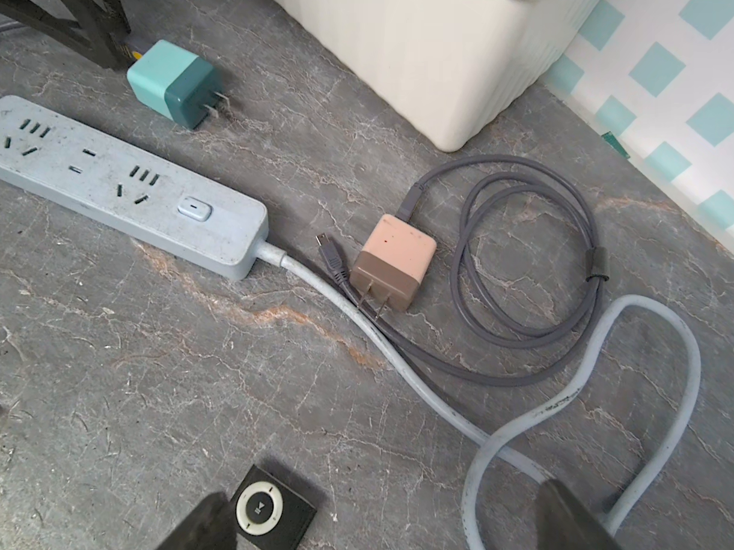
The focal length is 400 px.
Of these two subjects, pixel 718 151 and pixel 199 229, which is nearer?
pixel 199 229

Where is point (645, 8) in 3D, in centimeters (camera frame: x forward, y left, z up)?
(31.7, -21.7, 19.2)

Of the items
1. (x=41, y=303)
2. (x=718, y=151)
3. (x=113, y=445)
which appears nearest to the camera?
(x=113, y=445)

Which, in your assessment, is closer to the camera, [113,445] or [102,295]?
[113,445]

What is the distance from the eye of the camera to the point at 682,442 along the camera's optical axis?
0.838 ft

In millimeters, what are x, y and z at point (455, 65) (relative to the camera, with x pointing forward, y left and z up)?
(247, -54, 117)

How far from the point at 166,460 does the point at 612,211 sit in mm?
350

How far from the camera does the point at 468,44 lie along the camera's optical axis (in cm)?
23.1

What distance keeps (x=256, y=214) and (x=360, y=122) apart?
0.121 meters

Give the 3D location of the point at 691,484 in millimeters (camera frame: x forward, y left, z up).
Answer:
(245, -206, -125)

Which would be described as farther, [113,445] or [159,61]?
[159,61]

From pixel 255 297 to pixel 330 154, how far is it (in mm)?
116

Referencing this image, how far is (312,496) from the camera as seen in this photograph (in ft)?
0.711

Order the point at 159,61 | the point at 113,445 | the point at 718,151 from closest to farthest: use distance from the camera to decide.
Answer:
the point at 113,445 < the point at 159,61 < the point at 718,151

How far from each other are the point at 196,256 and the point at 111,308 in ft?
0.191

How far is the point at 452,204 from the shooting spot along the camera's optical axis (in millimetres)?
302

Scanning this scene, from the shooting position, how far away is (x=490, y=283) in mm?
282

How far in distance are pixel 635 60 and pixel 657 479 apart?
0.306 metres

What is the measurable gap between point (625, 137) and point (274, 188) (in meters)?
0.327

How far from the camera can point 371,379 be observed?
0.805 feet

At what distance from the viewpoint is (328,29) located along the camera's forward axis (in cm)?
31.3

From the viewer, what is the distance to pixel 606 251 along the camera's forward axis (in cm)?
28.7

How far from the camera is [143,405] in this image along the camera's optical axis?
0.734 feet
